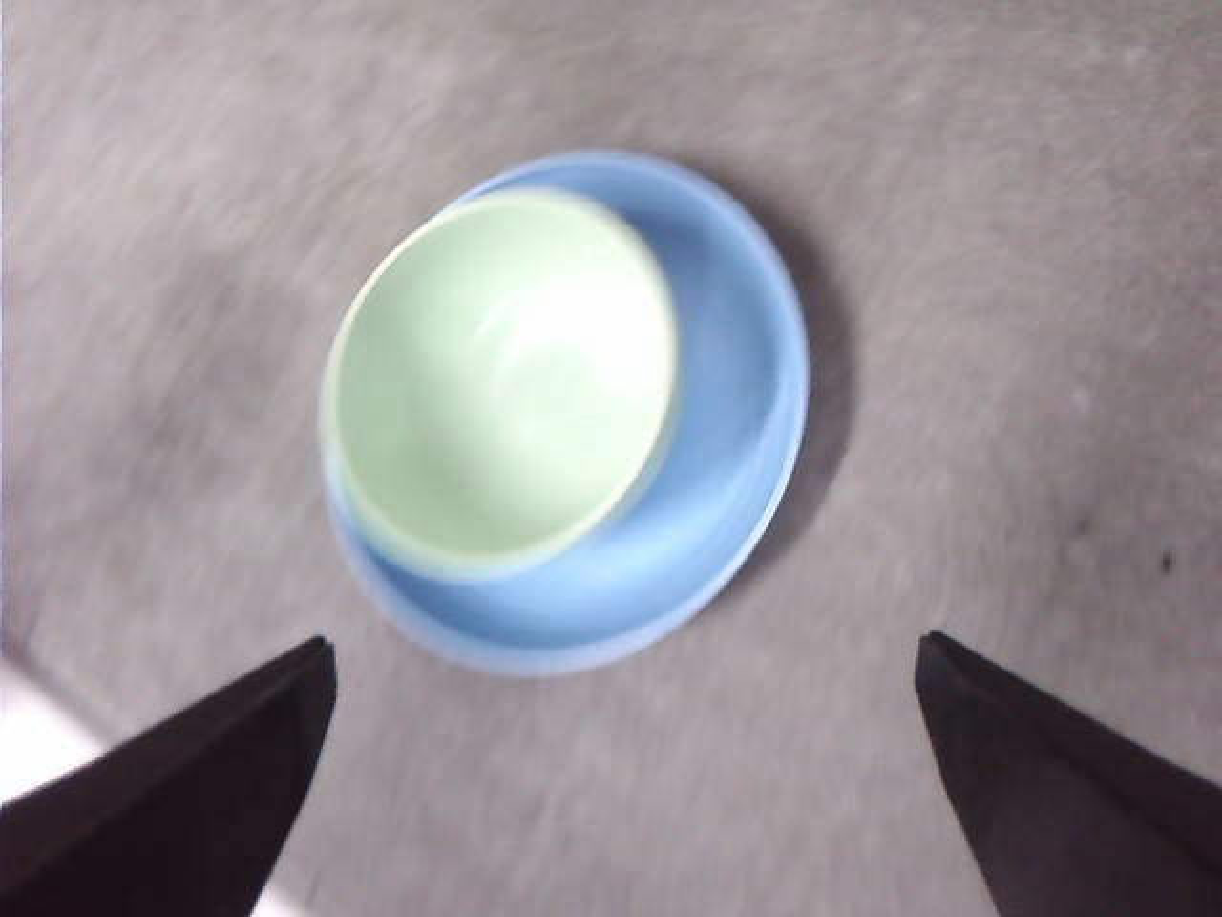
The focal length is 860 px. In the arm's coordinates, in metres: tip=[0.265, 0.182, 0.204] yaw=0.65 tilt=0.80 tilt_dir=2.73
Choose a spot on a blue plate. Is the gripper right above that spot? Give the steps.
Blue plate: at (583, 610)
Going straight down, the gripper lands at: (874, 699)
Offset right in the picture: about -0.098 m
Offset up in the picture: about 0.030 m
Picture right, in the arm's axes = (cos(yaw), sin(yaw)) = (cos(0.65), sin(0.65)) = (0.796, 0.605)
Picture up, in the arm's axes = (-sin(yaw), cos(yaw)) = (-0.605, 0.796)
Move = offset right * picture right + offset up * picture up = -0.098 * (0.796, 0.605) + 0.030 * (-0.605, 0.796) = (-0.096, -0.035) m
New position = tip + move = (0.265, 0.182) + (-0.096, -0.035) = (0.169, 0.147) m
Length of the move = sqrt((-0.096)^2 + (-0.035)^2) = 0.102 m
Lined up (within 0.02 m)? 0.102 >= 0.02, so no
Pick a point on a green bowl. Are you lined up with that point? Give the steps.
Green bowl: at (503, 363)
Going straight down, the gripper lands at: (874, 699)
Offset right in the picture: about -0.130 m
Offset up in the picture: about 0.129 m
Picture right, in the arm's axes = (cos(yaw), sin(yaw)) = (cos(0.65), sin(0.65)) = (0.796, 0.605)
Picture up, in the arm's axes = (-sin(yaw), cos(yaw)) = (-0.605, 0.796)
Move = offset right * picture right + offset up * picture up = -0.130 * (0.796, 0.605) + 0.129 * (-0.605, 0.796) = (-0.182, 0.024) m
New position = tip + move = (0.265, 0.182) + (-0.182, 0.024) = (0.083, 0.206) m
Length of the move = sqrt((-0.182)^2 + 0.024^2) = 0.184 m
Lined up (within 0.02 m)? 0.184 >= 0.02, so no
